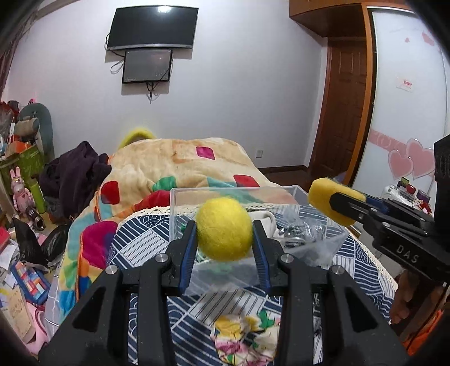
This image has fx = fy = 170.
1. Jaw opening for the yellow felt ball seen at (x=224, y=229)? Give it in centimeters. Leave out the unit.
3.6
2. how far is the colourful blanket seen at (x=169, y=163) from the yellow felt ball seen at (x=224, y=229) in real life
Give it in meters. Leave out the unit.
0.632
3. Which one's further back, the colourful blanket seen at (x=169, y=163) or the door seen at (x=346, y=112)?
door
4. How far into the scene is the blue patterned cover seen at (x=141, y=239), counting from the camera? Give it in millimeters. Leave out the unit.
255
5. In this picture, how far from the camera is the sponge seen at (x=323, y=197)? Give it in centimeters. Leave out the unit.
15.6
